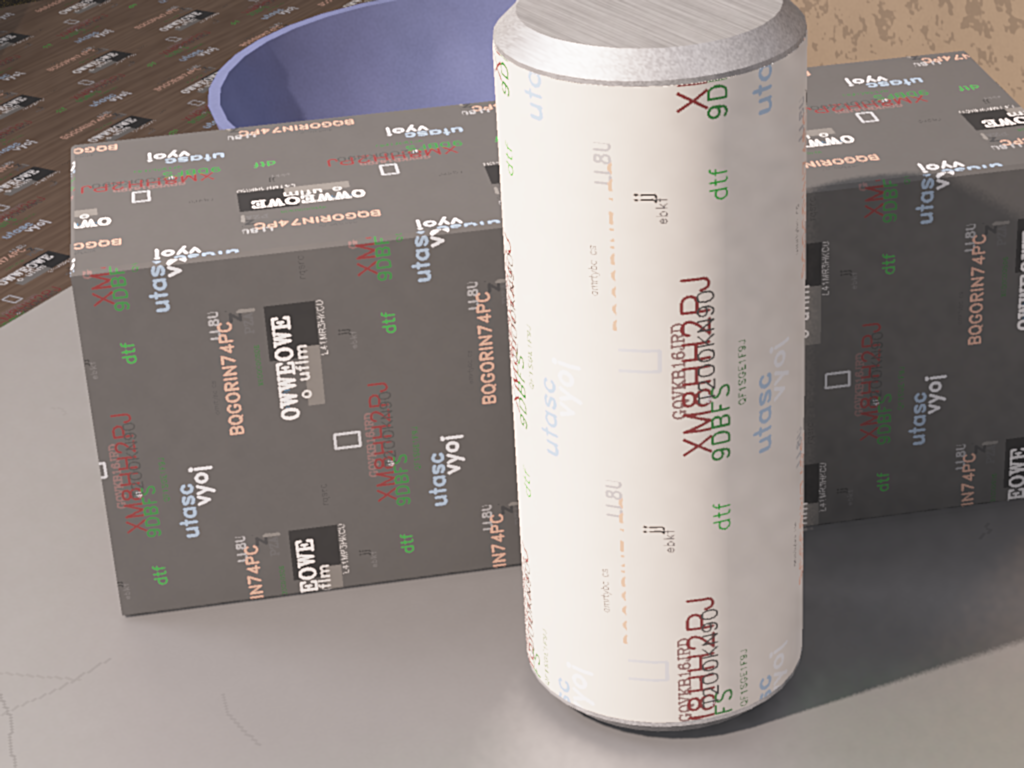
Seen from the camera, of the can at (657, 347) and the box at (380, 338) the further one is the box.
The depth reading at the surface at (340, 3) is 287.1 cm.
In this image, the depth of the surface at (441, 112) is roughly 51.0 cm.
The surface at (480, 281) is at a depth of 46.0 cm.
